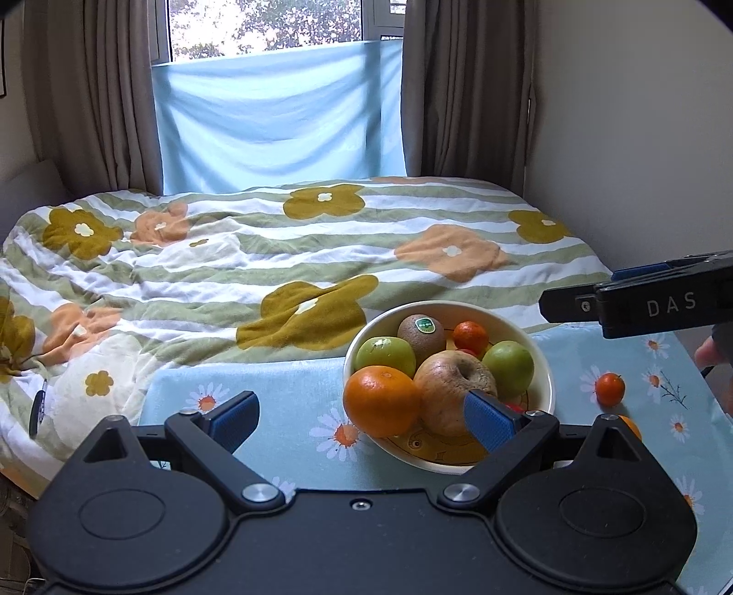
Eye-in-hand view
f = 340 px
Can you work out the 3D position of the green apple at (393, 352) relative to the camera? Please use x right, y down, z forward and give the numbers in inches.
(1.1, 1.2, 11.6)
